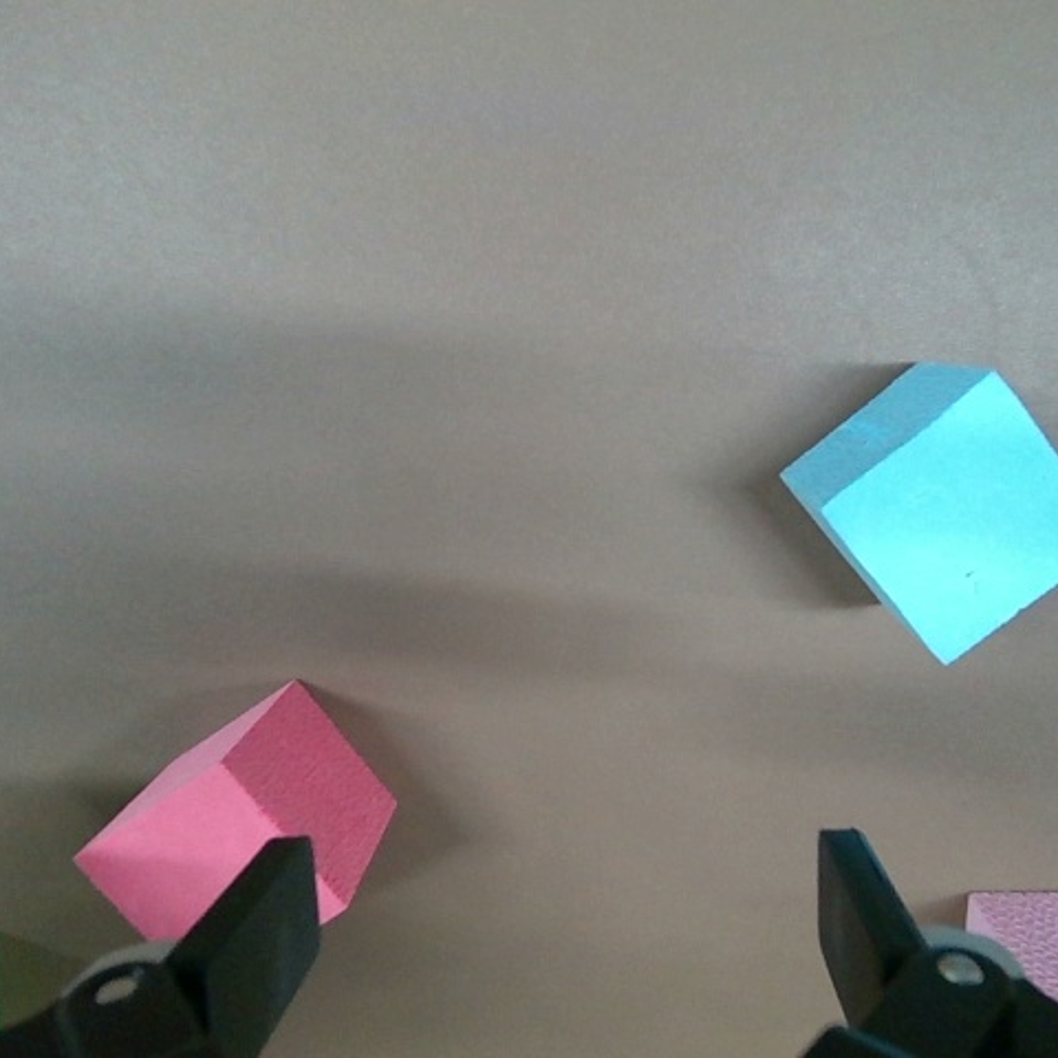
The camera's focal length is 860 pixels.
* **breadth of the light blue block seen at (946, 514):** 2.4 in
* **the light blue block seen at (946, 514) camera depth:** 9.1 in
